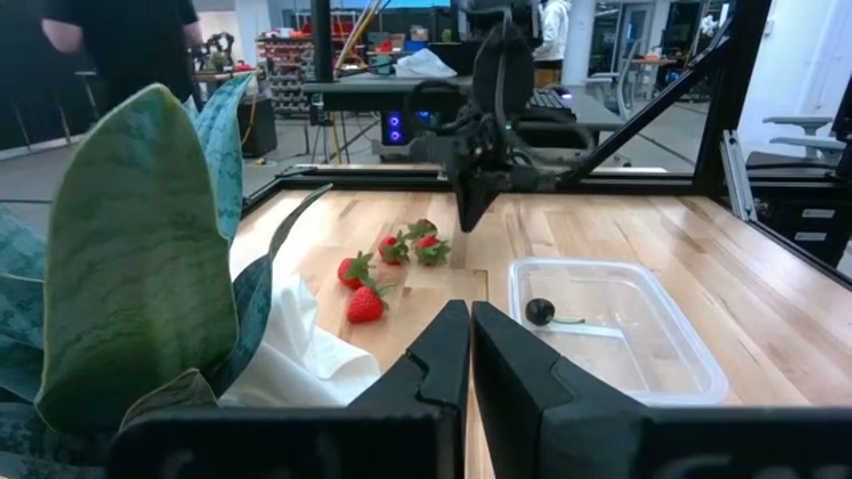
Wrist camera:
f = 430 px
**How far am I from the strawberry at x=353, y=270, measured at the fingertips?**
0.36 m

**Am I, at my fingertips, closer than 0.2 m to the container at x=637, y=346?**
no

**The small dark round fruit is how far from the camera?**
0.40 m

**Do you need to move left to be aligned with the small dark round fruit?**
no

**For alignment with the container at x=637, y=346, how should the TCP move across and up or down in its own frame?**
0.17 m right, then 0.16 m down

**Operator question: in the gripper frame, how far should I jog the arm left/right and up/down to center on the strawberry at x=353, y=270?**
0.09 m left, then 0.13 m down

